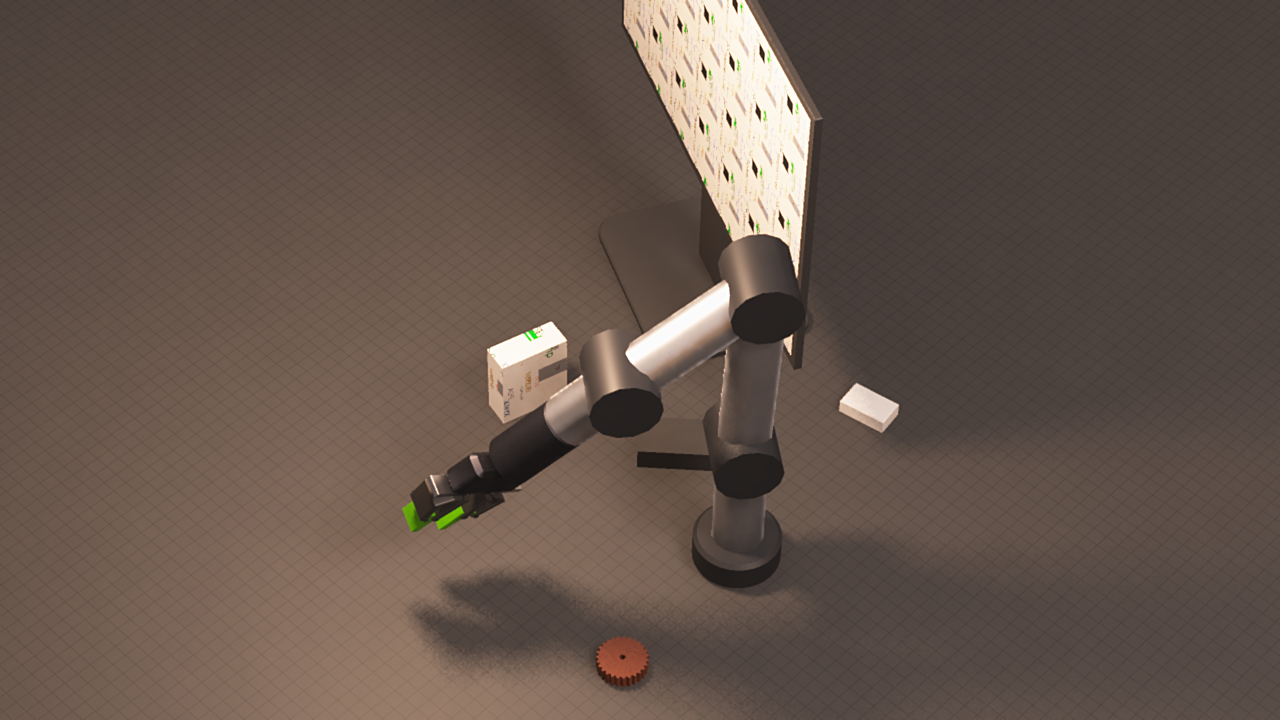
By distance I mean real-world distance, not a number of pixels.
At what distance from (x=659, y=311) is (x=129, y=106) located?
0.660 m

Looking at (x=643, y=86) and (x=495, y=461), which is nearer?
(x=495, y=461)

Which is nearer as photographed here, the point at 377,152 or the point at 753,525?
the point at 753,525

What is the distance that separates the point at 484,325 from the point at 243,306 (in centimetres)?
25.0

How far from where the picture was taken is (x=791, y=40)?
323.7cm

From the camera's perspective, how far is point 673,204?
3.039 meters

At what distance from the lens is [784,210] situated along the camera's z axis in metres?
2.624

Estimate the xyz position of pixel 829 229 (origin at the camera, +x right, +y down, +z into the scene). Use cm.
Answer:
(20.1, -13.8, 303.2)

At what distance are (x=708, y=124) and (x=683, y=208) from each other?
0.794 ft

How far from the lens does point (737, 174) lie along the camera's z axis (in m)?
2.746

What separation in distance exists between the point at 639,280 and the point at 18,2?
32.82 inches

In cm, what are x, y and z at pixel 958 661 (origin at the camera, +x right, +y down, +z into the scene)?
(29.5, 28.0, 265.0)

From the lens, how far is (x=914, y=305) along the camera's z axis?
116.47 inches

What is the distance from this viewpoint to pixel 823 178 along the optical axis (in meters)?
3.085

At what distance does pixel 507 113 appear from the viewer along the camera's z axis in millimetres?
3146

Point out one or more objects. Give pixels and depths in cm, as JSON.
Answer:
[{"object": "box", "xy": [526, 371], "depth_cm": 280.2}, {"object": "gear", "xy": [622, 661], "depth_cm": 262.6}]

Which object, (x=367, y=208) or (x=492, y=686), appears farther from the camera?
(x=367, y=208)

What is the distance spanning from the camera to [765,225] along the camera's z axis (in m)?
2.694
